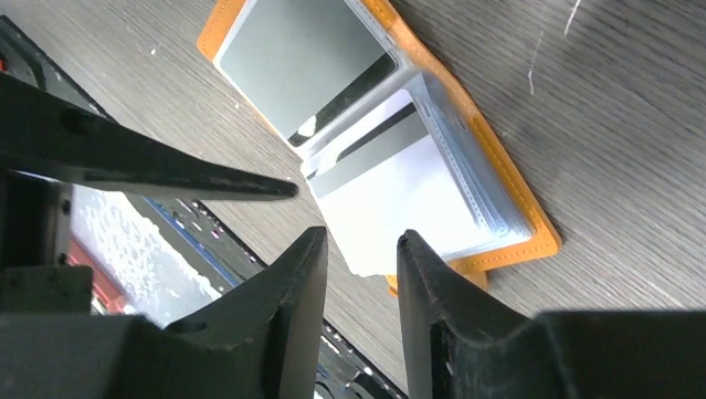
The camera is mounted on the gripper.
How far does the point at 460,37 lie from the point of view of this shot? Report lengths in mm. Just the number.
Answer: 154
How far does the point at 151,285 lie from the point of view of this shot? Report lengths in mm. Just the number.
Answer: 617
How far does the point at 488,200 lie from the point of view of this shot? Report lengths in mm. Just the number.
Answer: 163
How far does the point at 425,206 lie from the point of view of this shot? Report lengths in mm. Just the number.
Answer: 179
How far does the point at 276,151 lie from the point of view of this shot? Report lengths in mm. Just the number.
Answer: 267
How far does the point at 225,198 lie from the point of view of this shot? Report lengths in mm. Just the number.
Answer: 178
